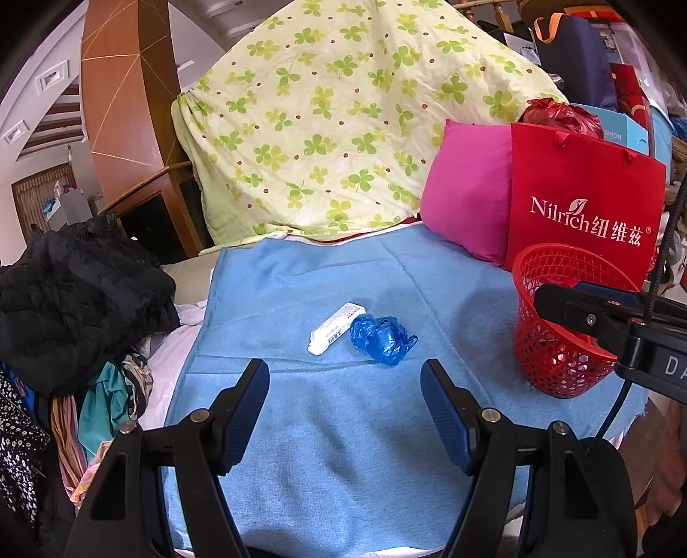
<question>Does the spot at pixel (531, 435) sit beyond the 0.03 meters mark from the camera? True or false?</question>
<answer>True.</answer>
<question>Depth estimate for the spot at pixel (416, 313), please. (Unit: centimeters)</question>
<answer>47.0</answer>
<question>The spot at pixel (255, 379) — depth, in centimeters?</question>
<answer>10.0</answer>
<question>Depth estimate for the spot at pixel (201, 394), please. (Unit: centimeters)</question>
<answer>41.4</answer>
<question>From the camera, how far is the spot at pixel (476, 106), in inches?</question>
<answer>22.2</answer>
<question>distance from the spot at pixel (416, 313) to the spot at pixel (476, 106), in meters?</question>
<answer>0.662</answer>
